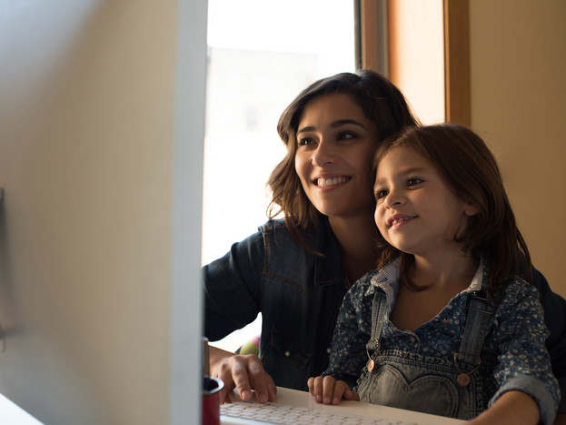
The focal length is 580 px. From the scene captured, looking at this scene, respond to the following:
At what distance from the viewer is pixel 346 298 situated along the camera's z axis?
118 centimetres

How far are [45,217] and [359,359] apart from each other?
0.78m

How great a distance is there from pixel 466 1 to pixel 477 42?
0.49 feet

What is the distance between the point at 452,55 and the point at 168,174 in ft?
6.13

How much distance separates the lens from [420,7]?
2.08 m

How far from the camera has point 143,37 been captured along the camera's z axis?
0.36 m

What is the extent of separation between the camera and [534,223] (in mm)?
2244

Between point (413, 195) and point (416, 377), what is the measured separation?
0.33 metres

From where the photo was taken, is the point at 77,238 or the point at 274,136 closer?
the point at 77,238

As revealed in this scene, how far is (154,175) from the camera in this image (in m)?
0.34

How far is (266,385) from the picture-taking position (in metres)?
0.82

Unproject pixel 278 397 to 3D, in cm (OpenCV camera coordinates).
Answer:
(-1, 27, 84)

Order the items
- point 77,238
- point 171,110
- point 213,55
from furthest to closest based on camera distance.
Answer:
point 213,55 > point 77,238 > point 171,110

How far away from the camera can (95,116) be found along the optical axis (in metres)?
0.41

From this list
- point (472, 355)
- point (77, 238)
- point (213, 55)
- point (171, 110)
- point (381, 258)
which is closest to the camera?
point (171, 110)

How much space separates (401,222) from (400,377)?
28 centimetres

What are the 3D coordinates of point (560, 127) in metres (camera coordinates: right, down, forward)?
(1.08, -0.33, 2.26)

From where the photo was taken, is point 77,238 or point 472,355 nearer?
point 77,238

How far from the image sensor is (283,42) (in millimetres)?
1950

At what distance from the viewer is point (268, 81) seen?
6.35 ft

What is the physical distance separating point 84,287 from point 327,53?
180cm

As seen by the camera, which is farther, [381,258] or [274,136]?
[274,136]

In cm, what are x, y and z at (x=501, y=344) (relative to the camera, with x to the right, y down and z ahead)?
(36, 22, 95)
